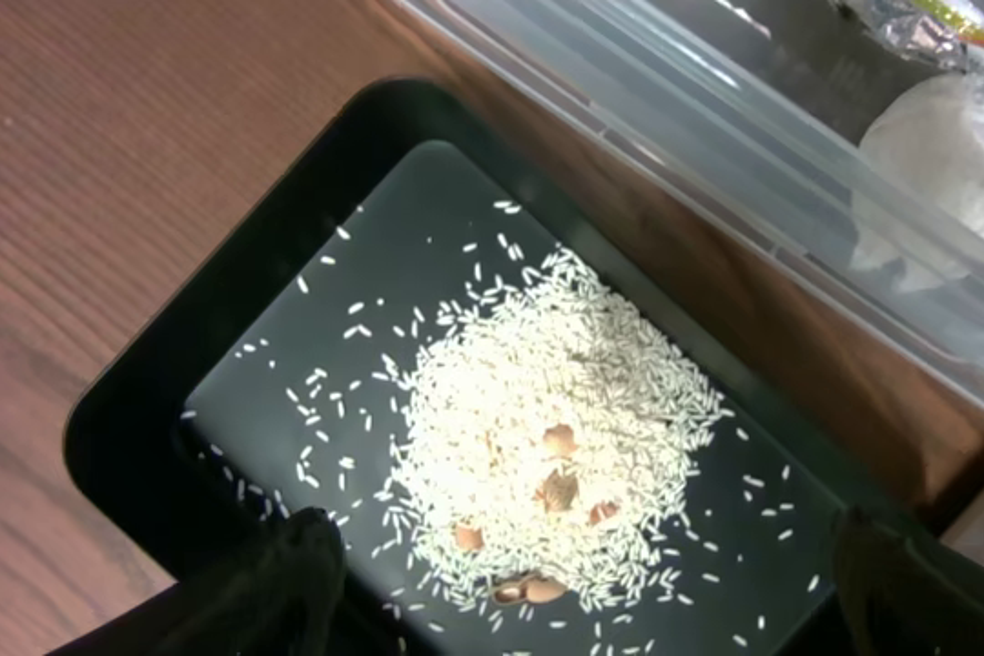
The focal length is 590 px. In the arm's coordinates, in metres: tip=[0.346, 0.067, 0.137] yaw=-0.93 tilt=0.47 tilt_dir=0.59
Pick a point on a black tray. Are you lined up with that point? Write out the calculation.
Black tray: at (148, 429)
Where the gripper would land: (568, 420)
Offset right in the image ≈ -0.167 m
Offset up in the image ≈ -0.005 m
Image right, in the arm's axes = (cos(yaw), sin(yaw)) = (cos(-0.93), sin(-0.93)) = (0.598, -0.802)
Image up, in the arm's axes = (-sin(yaw), cos(yaw)) = (0.802, 0.598)
Move = offset right × image right + offset up × image up = -0.167 × (0.598, -0.802) + (-0.005) × (0.802, 0.598) = (-0.104, 0.131) m
Goal = tip + move = (0.346, 0.067) + (-0.104, 0.131) = (0.242, 0.198) m
Distance to move = √((-0.104)² + 0.131²) = 0.167 m
Lined up (within 0.02 m)? 0.167 ≥ 0.02, so no
